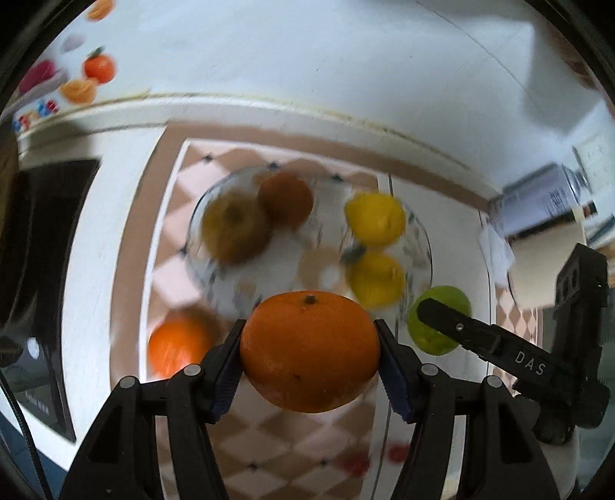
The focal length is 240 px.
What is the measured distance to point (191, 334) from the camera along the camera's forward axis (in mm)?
175

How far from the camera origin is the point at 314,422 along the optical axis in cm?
22.7

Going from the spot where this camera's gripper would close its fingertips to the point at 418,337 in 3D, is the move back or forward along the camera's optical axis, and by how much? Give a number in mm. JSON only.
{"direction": "forward", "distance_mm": 35}

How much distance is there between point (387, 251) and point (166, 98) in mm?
369

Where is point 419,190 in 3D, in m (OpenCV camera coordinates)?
(0.180, -0.115, 0.341)

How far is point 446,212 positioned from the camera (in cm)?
34.9

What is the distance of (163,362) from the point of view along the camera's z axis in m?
0.164

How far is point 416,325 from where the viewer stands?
0.167 meters

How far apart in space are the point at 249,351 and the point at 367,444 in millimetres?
272

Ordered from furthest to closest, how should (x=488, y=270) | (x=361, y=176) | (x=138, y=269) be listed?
(x=488, y=270)
(x=361, y=176)
(x=138, y=269)

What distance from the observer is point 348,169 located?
31.0cm

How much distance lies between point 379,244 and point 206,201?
0.678 ft

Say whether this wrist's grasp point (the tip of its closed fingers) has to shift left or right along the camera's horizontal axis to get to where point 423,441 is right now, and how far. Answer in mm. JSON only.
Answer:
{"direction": "right", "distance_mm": 29}

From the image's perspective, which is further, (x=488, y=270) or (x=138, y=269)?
(x=488, y=270)

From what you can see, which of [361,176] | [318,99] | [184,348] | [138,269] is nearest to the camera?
[184,348]

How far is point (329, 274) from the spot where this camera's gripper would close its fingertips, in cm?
13.4

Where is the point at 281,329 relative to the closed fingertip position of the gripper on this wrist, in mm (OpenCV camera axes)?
(-10, -9, -44)

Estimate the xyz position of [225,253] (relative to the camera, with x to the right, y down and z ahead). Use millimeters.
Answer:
(-75, -7, 200)

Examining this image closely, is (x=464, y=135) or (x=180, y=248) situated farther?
(x=464, y=135)

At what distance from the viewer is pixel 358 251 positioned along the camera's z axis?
0.912 ft

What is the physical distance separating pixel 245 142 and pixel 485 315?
486 mm

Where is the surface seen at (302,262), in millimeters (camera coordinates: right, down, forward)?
(-7, 1, 257)

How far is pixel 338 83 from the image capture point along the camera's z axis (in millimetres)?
221

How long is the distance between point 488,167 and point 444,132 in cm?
14.0

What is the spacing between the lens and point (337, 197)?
0.284 meters

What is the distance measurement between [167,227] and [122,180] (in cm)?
11.1

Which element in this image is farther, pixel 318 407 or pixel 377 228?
pixel 377 228
